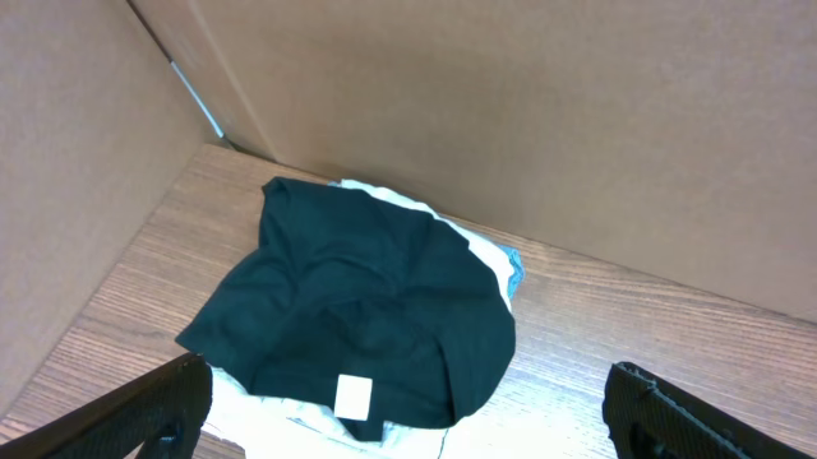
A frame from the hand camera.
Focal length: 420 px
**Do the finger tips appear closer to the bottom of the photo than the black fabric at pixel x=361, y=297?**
yes

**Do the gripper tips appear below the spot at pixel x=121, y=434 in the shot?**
no

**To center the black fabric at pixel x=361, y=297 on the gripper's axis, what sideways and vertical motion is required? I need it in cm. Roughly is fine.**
4 cm left / 15 cm down

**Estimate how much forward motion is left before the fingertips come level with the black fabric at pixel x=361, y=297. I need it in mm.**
242 mm

